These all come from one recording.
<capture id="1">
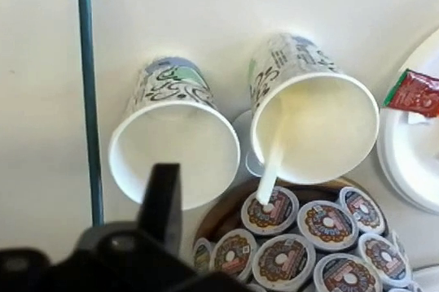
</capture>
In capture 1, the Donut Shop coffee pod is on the right.
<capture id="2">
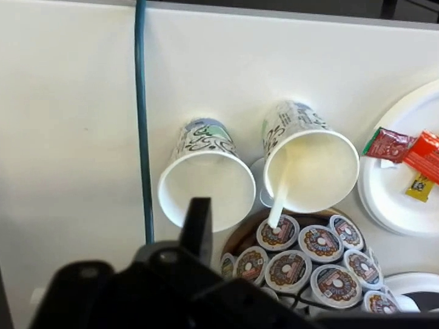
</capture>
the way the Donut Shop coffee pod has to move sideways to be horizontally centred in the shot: left.
